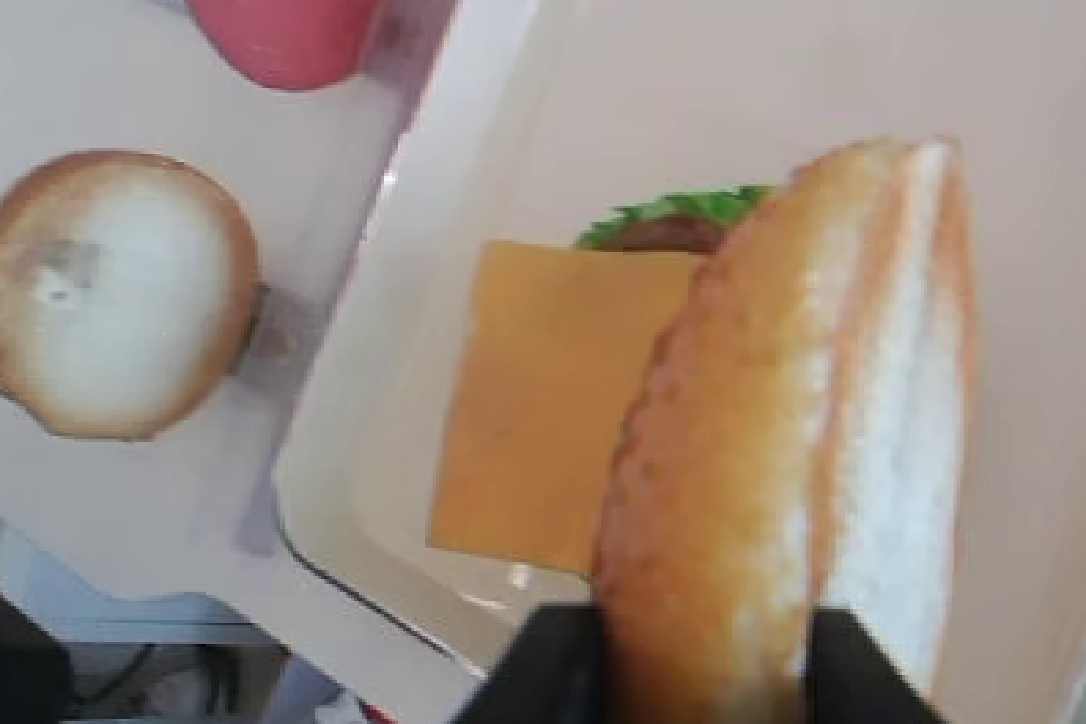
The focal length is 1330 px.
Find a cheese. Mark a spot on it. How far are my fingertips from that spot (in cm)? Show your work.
Where the fingertips would meet: pixel (691, 695), depth ≈ 12.2 cm
Cheese: pixel (563, 319), depth ≈ 35.4 cm
Forward = object depth − fingertip depth = 35.4 − 12.2 = 23.2 cm
Right of the fingertips ≈ -3.5 cm
Down from the fingertips ≈ -5.2 cm
Total distance = √(forward² + right² + down²) = √(23.2² + (-3.5)² + (-5.2)²) = 24.0 cm
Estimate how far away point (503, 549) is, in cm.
35.2
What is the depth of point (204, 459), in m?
0.482
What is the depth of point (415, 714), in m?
0.412
